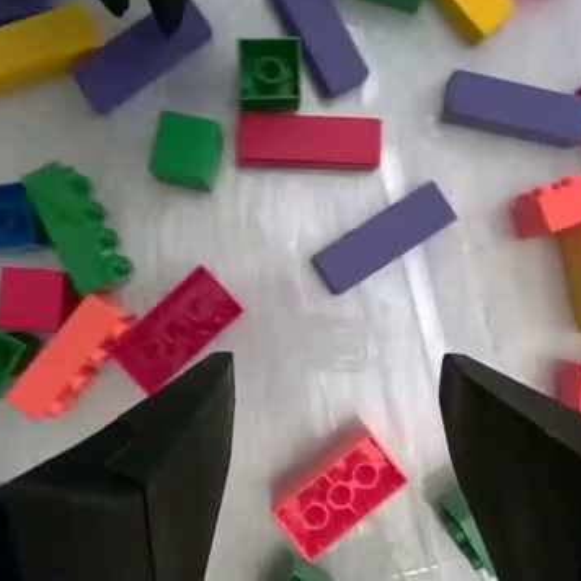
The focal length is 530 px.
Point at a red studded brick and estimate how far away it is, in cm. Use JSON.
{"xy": [337, 490], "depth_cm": 26.4}
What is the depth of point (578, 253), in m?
0.278
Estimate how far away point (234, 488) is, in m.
0.284
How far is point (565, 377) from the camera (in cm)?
28.4
